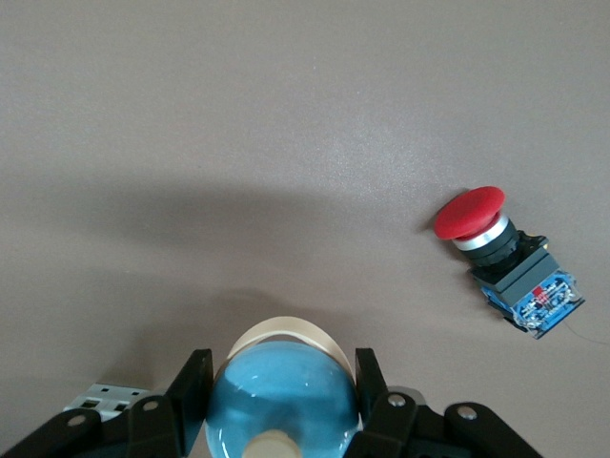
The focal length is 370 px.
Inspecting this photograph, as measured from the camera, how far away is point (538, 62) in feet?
0.657

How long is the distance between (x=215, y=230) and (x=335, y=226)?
0.220ft

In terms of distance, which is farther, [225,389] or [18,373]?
[18,373]

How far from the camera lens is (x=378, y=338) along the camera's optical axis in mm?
215

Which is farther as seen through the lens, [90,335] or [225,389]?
[90,335]

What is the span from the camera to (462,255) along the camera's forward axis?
0.211m

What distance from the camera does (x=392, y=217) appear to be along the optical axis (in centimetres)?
20.8

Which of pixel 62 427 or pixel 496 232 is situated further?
pixel 496 232

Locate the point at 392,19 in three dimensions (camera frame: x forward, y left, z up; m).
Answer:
(0.196, -0.046, 0.113)

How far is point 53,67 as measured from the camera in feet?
0.633

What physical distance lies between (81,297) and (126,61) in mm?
132

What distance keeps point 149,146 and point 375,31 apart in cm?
13.6

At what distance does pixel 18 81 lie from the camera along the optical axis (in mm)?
193

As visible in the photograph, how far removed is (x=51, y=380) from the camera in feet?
0.695

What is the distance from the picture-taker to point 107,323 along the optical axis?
0.209 metres

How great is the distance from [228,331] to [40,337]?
4.23 inches

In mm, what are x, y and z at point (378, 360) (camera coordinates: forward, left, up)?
(217, -42, -76)

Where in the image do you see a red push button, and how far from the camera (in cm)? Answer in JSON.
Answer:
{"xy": [505, 259], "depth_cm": 18.5}

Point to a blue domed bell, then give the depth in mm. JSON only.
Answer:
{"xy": [276, 415], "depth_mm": 122}
